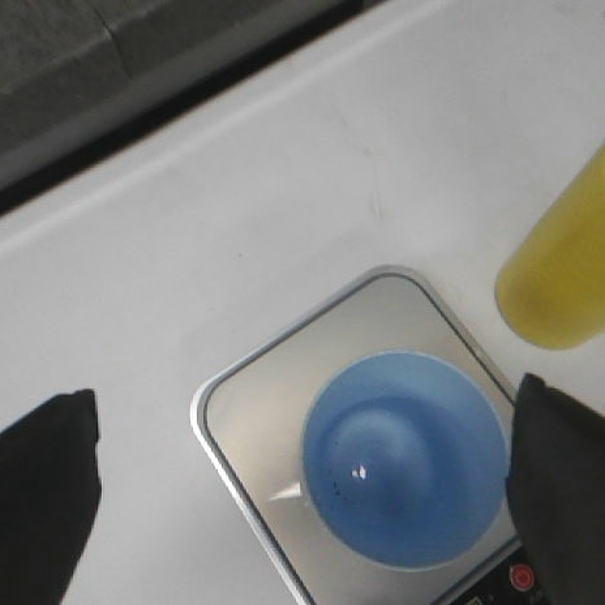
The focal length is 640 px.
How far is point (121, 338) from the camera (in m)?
0.359
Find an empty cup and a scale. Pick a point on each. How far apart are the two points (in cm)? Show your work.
Empty cup: pixel (404, 476), depth ≈ 28.7 cm
Scale: pixel (262, 432), depth ≈ 30.5 cm
Difference in the image plane ≈ 6.6 cm
Depth difference = 30.5 - 28.7 = 1.8 cm
Distance = √(difference in the image plane² + depth difference²) = √(6.6² + 1.8²) = 6.8 cm
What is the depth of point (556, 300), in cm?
29.7
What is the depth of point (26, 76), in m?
0.304
